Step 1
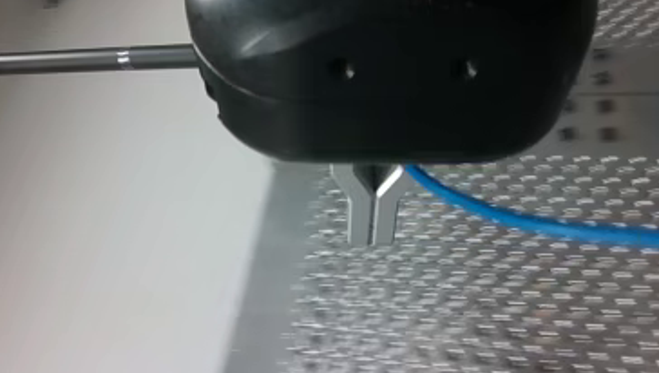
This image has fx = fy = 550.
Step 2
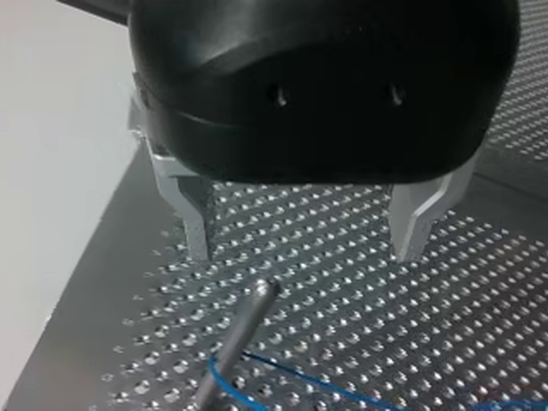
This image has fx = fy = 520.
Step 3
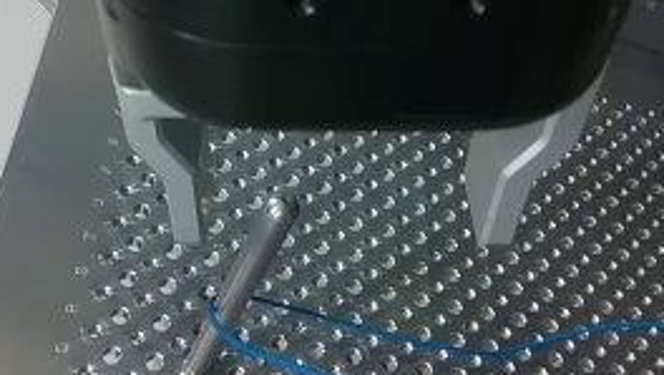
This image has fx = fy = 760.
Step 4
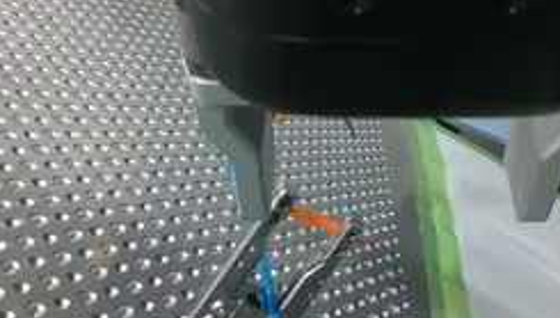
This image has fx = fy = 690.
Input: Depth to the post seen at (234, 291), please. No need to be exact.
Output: Close to 9 inches.
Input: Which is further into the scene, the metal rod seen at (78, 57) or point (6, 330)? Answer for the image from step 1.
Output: Point (6, 330) is the farther one.
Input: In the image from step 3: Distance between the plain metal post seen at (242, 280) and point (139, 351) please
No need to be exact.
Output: Around 5 inches.
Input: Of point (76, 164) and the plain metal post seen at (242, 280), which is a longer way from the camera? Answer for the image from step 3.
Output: Point (76, 164) is deeper.
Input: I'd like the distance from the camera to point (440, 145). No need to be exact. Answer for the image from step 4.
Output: About 32 inches from the camera.
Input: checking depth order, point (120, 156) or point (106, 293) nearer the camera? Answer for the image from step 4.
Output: Point (106, 293).
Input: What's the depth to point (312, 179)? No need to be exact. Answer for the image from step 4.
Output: Its depth is about 23 inches.
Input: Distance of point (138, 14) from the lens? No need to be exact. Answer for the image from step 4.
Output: It's roughly 26 inches from the lens.
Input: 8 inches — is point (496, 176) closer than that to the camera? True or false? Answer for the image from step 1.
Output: False.
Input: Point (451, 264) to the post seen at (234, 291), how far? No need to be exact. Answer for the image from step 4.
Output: Around 16 inches, point to point.
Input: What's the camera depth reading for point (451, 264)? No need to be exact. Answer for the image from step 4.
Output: Roughly 23 inches.
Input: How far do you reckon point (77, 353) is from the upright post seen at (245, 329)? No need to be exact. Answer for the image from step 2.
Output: The distance is about 6 inches.
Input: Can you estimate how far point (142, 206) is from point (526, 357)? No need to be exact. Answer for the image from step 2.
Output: Roughly 14 inches in a straight line.
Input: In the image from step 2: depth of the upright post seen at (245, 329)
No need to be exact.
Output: That's 9 inches.
